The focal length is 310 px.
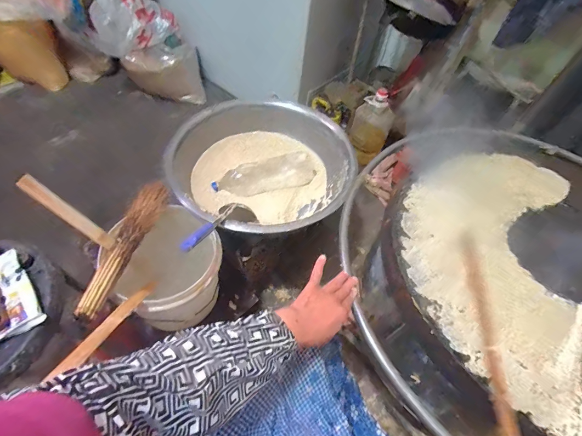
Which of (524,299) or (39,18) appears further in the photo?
(39,18)

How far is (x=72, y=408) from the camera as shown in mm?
225

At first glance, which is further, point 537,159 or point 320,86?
point 320,86

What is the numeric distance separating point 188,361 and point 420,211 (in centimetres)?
50.1

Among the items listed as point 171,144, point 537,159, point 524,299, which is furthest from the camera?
point 171,144

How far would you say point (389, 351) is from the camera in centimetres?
65.5

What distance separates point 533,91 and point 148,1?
165.0cm

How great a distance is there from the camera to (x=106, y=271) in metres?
0.631

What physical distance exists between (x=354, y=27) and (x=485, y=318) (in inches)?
47.94

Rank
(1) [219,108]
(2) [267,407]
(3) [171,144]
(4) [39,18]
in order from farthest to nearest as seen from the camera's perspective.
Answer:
1. (4) [39,18]
2. (1) [219,108]
3. (3) [171,144]
4. (2) [267,407]

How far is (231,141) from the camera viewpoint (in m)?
1.038

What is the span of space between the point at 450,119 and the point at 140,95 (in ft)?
4.794

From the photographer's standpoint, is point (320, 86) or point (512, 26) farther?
point (320, 86)

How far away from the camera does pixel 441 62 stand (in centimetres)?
115.6

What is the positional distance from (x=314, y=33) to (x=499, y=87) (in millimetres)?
729

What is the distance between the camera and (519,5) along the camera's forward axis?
98.6 centimetres

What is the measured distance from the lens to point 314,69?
1345mm

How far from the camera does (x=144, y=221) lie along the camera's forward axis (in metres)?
0.701

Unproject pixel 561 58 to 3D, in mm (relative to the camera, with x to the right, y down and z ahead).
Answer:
(887, -523, 1013)

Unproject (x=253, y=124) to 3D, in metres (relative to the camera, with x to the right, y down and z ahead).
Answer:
(-0.127, -0.319, 1.049)

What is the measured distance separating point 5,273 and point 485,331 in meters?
0.812

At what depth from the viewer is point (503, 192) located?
66.7 cm

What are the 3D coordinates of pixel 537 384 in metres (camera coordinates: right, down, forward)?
(0.361, 0.244, 0.453)
